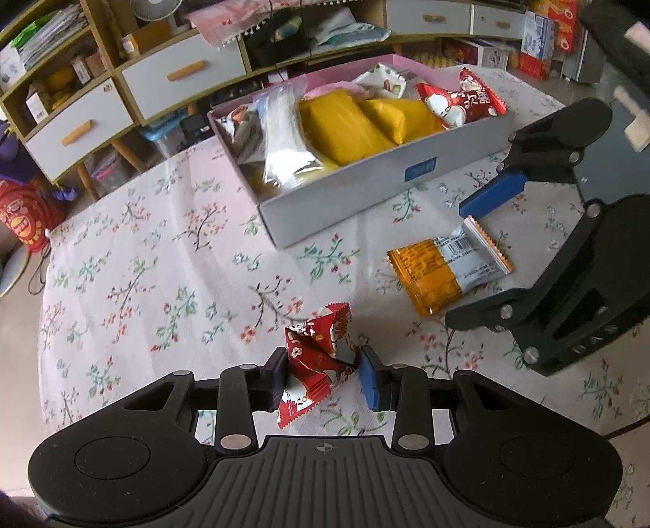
If I drew a straight line from the small red snack packet near (319, 358) to the floral tablecloth near (142, 284), how long would it be?
0.178 m.
Distance of the surface at (196, 182) from camera < 0.14 m? Answer yes or no.
No.
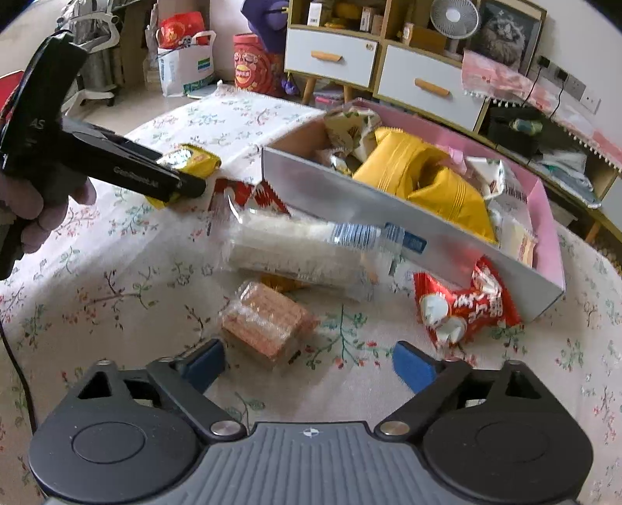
If I drew a straight line from the surface at (420, 100) to the surface at (317, 340), how long would it be?
0.977 m.
Distance of the surface at (503, 360) from camera < 0.4 m? Answer yes or no.
Yes.
